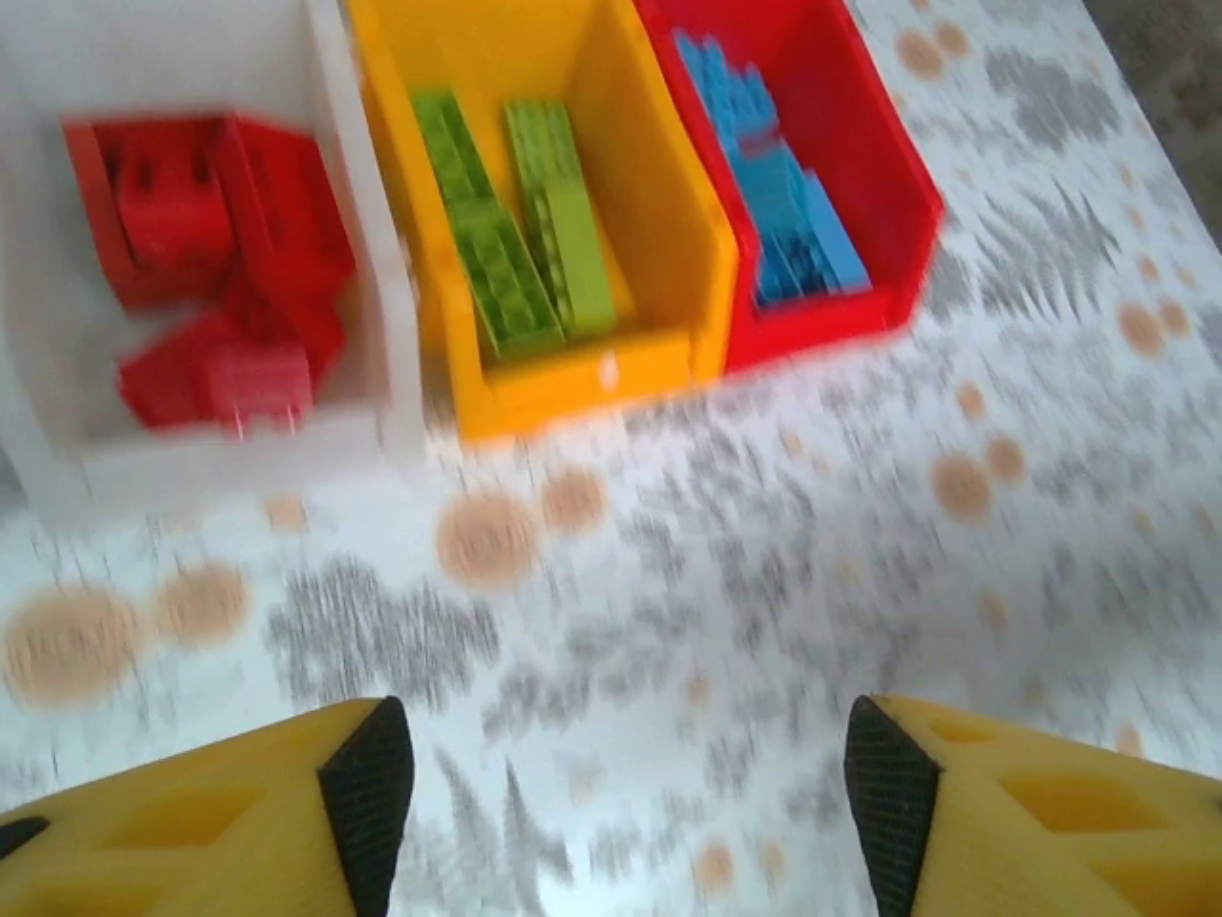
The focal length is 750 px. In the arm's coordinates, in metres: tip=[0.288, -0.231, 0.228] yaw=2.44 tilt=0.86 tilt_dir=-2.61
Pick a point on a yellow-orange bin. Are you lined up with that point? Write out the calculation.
Yellow-orange bin: at (575, 52)
Where the gripper would land, going straight down: (430, 729)
Offset right in the image ≈ 0.039 m
Offset up in the image ≈ 0.295 m
Image right, in the arm's axes = (cos(yaw), sin(yaw)) = (cos(2.44), sin(2.44)) = (-0.764, 0.645)
Image up, in the arm's axes = (-sin(yaw), cos(yaw)) = (-0.645, -0.764)
Move = offset right × image right + offset up × image up = 0.039 × (-0.764, 0.645) + 0.295 × (-0.645, -0.764) = (-0.220, -0.200) m
Target = tip + move = (0.288, -0.231) + (-0.220, -0.200) = (0.068, -0.431) m
Distance to move = √((-0.220)² + (-0.200)²) = 0.297 m
Lined up (within 0.02 m)? 0.297 ≥ 0.02, so no
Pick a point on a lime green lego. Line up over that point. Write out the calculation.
Lime green lego: at (451, 148)
Where the gripper would land, going straight down: (430, 729)
Offset right in the image ≈ -0.012 m, ignoring height (the point only appears right of the landing spot because of the viewpoint)
Offset up in the image ≈ 0.241 m
Image right, in the arm's axes = (cos(yaw), sin(yaw)) = (cos(2.44), sin(2.44)) = (-0.764, 0.645)
Image up, in the arm's axes = (-sin(yaw), cos(yaw)) = (-0.645, -0.764)
Move = offset right × image right + offset up × image up = -0.012 × (-0.764, 0.645) + 0.241 × (-0.645, -0.764) = (-0.146, -0.192) m
Target = tip + move = (0.288, -0.231) + (-0.146, -0.192) = (0.142, -0.423) m
Distance to move = √((-0.146)² + (-0.192)²) = 0.241 m
Lined up to begin with (within 0.02 m)? 0.241 ≥ 0.02, so no
